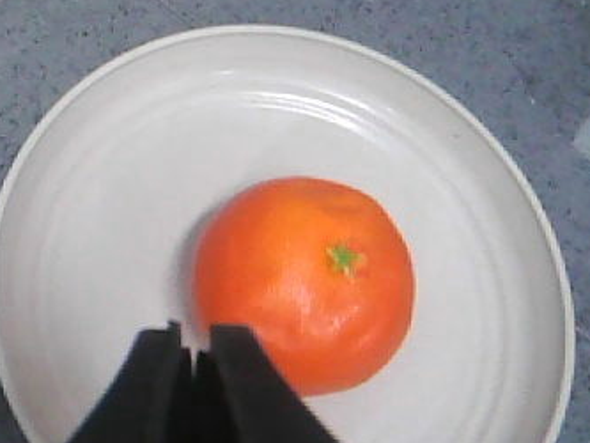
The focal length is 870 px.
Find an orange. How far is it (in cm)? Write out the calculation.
Position in the image: (303, 261)
Endpoints: (215, 214), (402, 340)
Span in the image = sqrt((402 - 215)^2 + (340 - 214)^2) = 225 px
True span ≈ 7.0 cm
Distance from the camera = focal length * true span / span in the image = 870 * 7.0 / 225 = 27.1 cm
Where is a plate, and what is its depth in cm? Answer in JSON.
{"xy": [204, 114], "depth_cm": 33.5}
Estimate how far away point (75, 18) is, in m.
0.352
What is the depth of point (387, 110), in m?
0.343
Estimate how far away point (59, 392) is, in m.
0.283
